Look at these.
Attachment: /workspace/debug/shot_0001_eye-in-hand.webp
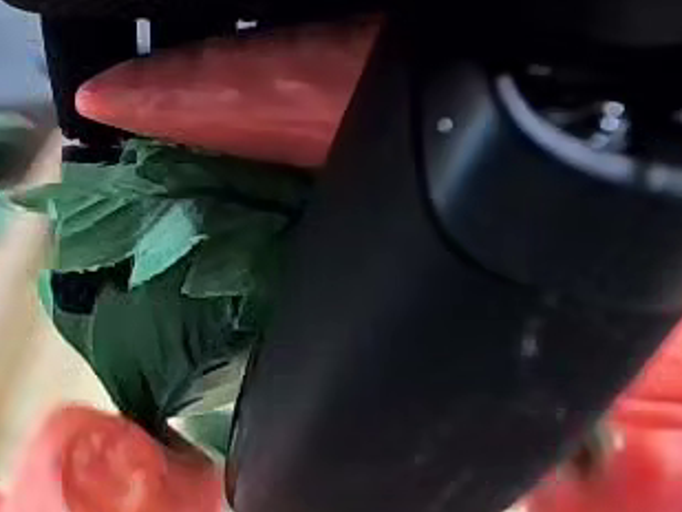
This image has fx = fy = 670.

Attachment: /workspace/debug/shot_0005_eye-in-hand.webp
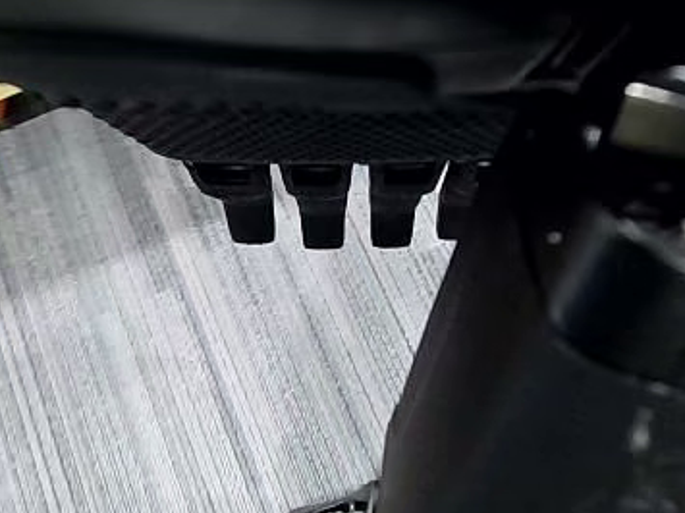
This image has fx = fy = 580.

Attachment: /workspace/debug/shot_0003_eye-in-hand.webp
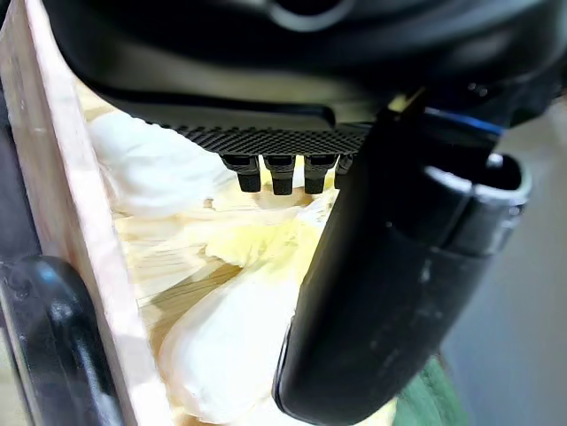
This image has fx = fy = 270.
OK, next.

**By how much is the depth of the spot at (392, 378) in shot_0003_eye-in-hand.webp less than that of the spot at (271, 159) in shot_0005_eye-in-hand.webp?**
2.6 cm

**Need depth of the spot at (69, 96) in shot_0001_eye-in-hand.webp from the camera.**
10.8 cm

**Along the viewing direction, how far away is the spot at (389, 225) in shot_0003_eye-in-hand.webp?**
4.4 cm

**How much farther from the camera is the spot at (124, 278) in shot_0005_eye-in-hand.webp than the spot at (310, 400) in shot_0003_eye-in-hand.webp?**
66.8 cm

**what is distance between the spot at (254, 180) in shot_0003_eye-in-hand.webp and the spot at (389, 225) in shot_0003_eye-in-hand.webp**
11.4 cm

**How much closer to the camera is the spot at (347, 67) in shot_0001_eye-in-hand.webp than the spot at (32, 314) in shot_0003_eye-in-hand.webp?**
5.0 cm

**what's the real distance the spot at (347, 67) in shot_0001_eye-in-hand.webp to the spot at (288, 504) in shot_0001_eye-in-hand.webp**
5.4 cm

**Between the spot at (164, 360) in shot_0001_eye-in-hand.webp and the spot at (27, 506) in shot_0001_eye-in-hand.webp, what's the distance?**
3.2 cm

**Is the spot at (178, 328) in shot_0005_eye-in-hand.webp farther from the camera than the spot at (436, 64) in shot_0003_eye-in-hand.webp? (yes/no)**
yes

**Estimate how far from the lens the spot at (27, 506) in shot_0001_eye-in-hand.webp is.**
10.8 cm

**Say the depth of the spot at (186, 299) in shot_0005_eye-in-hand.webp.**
72.4 cm

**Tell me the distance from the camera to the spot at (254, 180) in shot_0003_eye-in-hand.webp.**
14.9 cm

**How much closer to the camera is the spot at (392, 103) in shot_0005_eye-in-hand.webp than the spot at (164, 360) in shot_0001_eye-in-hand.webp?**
5.3 cm

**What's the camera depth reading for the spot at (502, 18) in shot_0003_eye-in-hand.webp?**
3.6 cm

